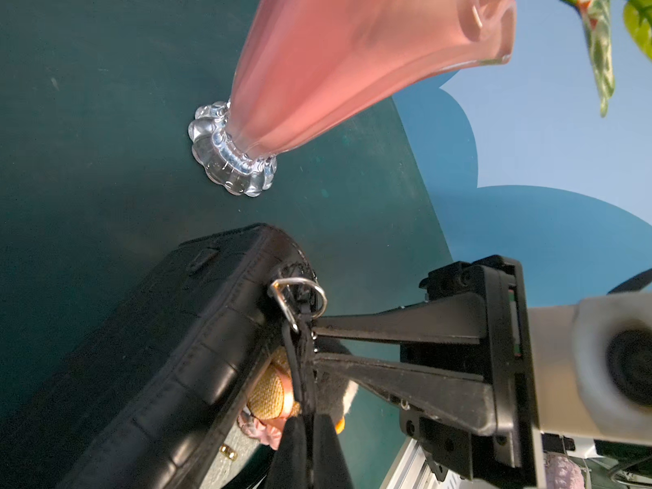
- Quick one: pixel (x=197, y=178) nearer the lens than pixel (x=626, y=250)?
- Yes
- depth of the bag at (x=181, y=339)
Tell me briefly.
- I'd estimate 10.3 cm.
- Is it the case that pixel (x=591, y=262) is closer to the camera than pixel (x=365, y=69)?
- No
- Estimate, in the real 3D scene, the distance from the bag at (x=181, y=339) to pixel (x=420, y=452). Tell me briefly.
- Somewhere around 39.0 cm.
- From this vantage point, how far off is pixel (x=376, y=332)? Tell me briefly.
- 12.7 cm from the camera.
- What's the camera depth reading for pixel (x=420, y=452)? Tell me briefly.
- Approximately 36.5 cm.
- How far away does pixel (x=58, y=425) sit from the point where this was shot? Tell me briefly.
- That's 10.5 cm.
